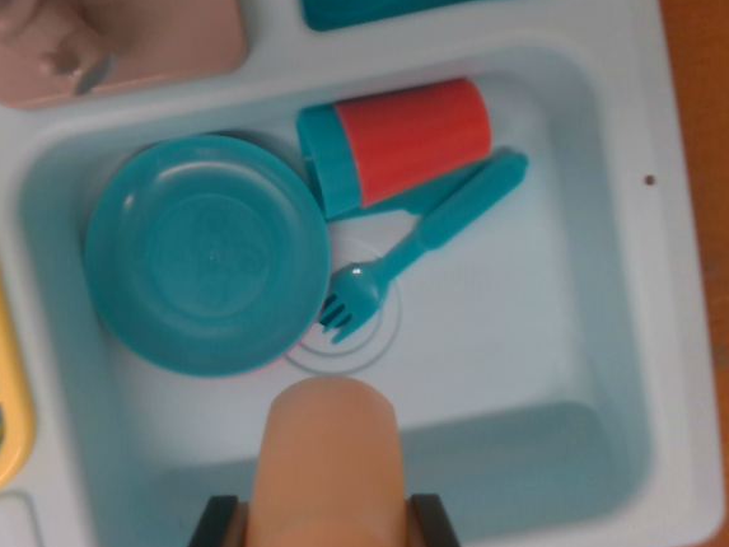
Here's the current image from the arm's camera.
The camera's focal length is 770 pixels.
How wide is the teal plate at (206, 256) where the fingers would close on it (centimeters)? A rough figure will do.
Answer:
10 cm.
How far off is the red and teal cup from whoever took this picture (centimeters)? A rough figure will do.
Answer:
29 cm.
